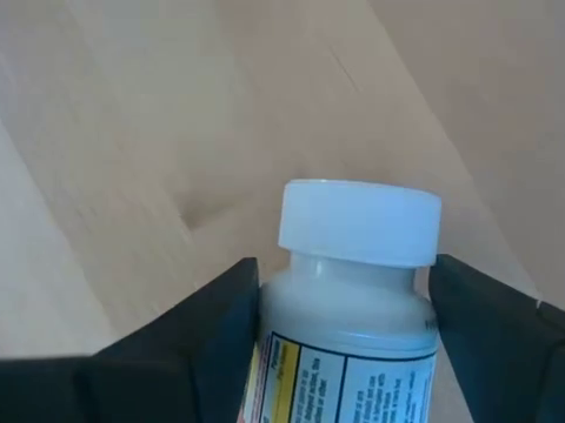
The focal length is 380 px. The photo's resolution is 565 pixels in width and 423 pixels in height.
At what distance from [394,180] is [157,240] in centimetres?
7.7

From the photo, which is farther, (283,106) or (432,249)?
(283,106)

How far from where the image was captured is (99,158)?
127mm

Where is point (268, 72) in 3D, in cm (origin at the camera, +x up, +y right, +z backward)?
(4.2, -0.4, -11.6)

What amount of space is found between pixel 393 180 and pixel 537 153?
4.1 cm

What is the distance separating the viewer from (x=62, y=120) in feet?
0.42

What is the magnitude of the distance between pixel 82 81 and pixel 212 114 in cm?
4.5

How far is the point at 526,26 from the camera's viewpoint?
102 mm

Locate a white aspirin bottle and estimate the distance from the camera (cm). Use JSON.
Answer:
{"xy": [351, 295], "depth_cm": 8.3}

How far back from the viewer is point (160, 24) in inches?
4.76

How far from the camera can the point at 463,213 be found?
108mm

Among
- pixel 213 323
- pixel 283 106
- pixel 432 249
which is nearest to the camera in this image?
pixel 213 323

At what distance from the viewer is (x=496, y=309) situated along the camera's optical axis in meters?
0.07

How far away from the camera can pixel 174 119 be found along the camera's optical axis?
0.400 ft

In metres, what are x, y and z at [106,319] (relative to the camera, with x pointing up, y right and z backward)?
(-0.036, -0.058, -0.130)

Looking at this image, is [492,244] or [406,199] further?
[492,244]

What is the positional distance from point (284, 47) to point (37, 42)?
81mm

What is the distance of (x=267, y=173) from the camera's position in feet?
0.39
